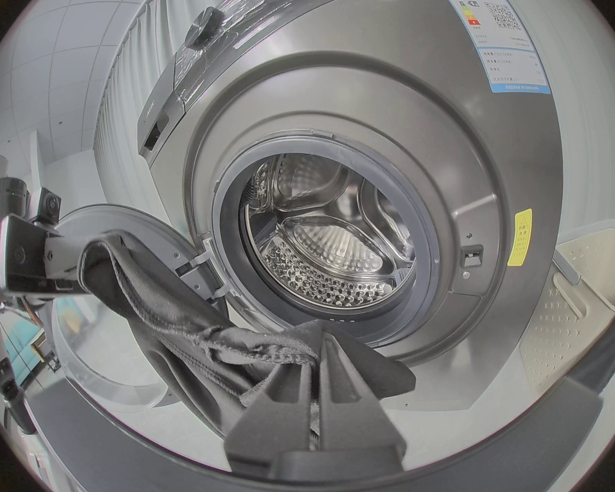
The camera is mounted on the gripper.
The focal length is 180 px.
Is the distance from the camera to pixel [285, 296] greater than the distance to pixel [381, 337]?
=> Yes.
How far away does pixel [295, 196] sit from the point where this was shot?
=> Pixel [295, 196] has a depth from the camera of 53.7 centimeters.
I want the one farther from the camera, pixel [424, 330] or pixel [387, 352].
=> Of pixel [424, 330] and pixel [387, 352], the one with the larger depth is pixel [387, 352].
